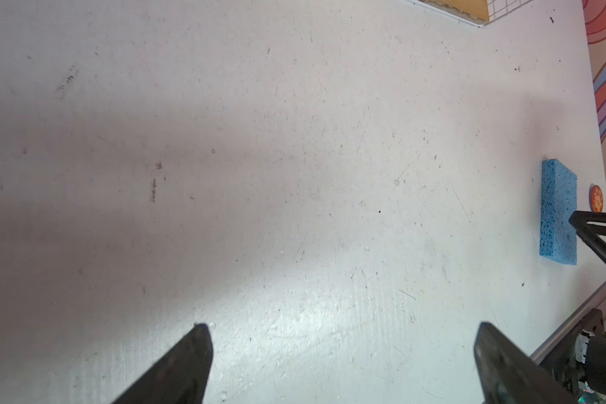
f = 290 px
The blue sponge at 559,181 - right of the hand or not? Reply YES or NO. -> YES
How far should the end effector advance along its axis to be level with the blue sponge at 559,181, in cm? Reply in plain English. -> Around 27.6 centimetres to go.
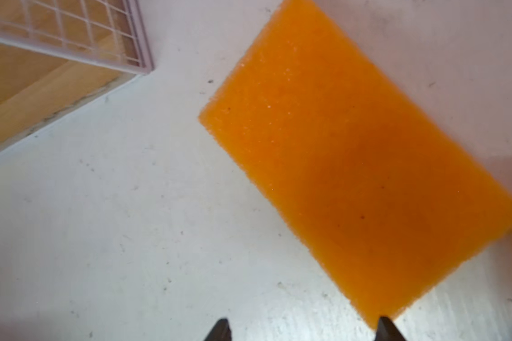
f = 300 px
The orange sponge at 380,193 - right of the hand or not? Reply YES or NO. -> YES
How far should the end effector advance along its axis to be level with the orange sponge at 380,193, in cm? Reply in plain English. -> Around 3.8 centimetres to go.
